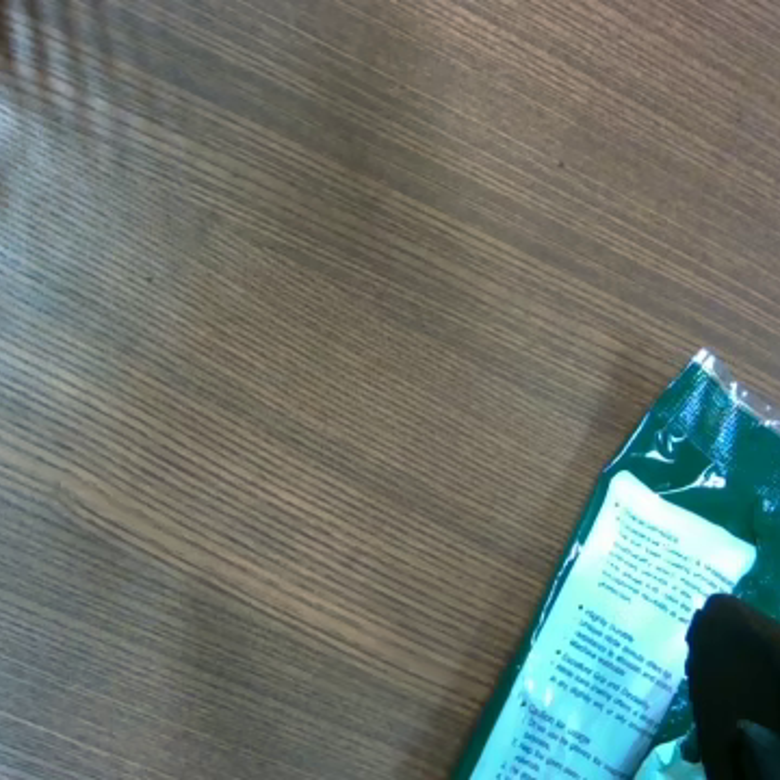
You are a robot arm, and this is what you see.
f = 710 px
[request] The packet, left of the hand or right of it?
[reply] right
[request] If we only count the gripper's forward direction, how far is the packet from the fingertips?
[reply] 4.6 inches
